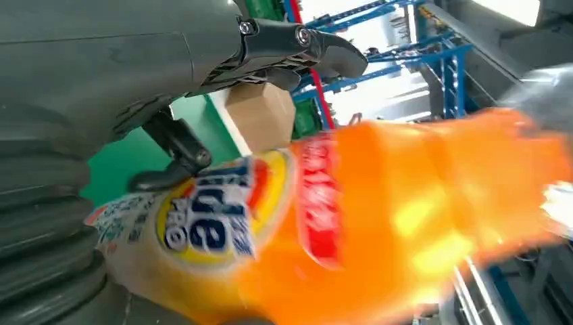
How far does the camera sit from the spot at (135, 137) (cm)?
=> about 45.1 centimetres
Compute the depth of the spot at (196, 123) in camera coordinates. [cm]
=> about 63.3 centimetres
What is the Euclidean distance between the spot at (196, 123) and the spot at (135, 137) (cm)?
=> about 19.1 centimetres
